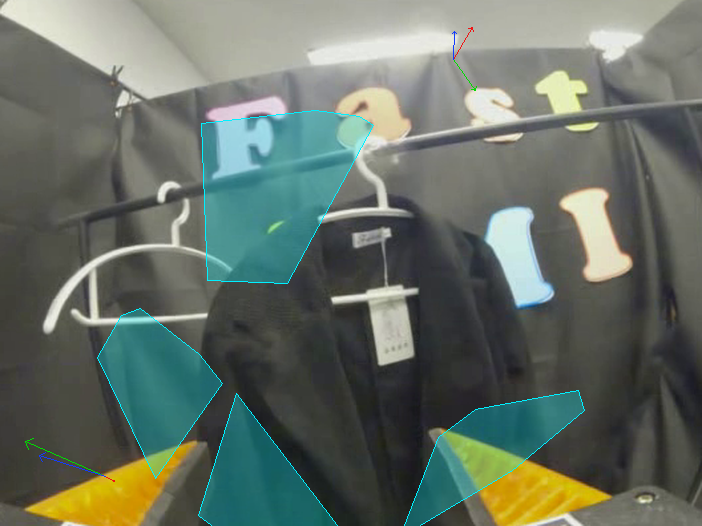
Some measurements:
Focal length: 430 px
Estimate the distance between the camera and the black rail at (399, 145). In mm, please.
About 483 millimeters
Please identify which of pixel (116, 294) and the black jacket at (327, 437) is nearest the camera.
The black jacket at (327, 437)
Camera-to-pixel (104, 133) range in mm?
About 1315 millimeters
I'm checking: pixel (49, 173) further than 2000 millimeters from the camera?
Nope
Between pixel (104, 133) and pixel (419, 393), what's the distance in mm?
About 1483 millimeters
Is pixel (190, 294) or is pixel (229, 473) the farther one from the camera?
Pixel (190, 294)
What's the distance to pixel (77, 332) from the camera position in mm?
About 1028 millimeters
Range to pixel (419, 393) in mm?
About 475 millimeters
